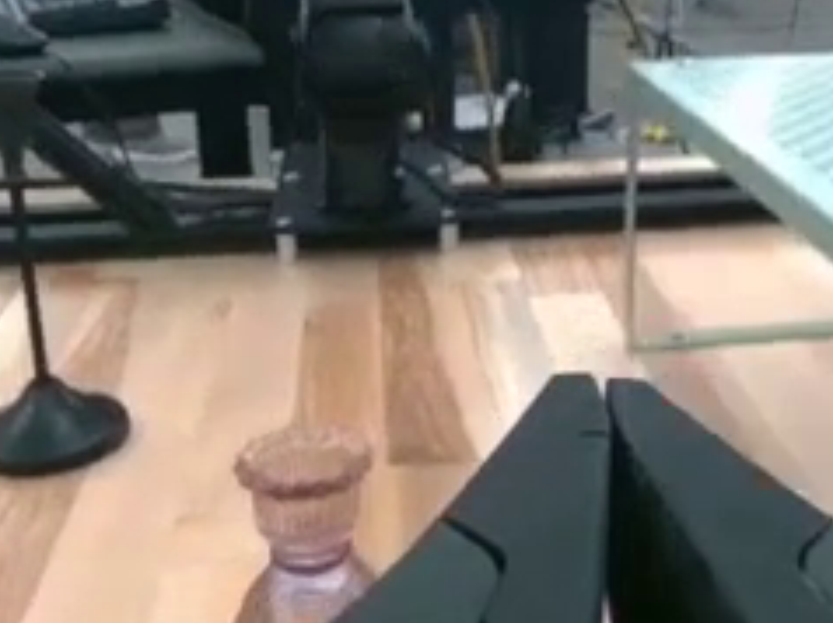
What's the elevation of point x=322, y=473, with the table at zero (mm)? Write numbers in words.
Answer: Ninety-three millimetres
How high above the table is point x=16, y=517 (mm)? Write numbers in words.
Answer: Zero millimetres
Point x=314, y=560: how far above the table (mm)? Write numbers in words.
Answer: Sixty-five millimetres
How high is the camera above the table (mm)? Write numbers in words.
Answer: Two hundred sixty-seven millimetres
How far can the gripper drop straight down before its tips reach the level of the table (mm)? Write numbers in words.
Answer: Two hundred twelve millimetres
